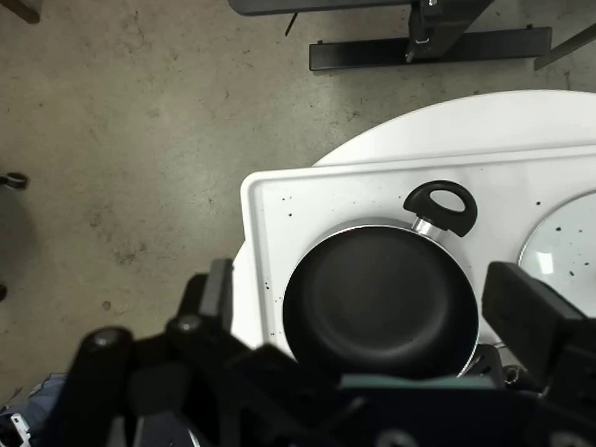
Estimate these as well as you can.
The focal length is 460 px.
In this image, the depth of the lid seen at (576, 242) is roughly 0.65 meters.
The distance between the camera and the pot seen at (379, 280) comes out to 0.71 meters.
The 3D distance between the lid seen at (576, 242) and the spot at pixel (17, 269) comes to 1.94 meters.
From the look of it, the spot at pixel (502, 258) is 0.68 meters from the camera.
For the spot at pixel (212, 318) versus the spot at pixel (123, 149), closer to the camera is the spot at pixel (212, 318).
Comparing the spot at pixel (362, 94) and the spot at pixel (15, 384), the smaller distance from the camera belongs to the spot at pixel (362, 94).
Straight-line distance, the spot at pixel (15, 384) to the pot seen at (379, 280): 1.92 meters.
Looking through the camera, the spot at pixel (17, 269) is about 1.83 meters away.
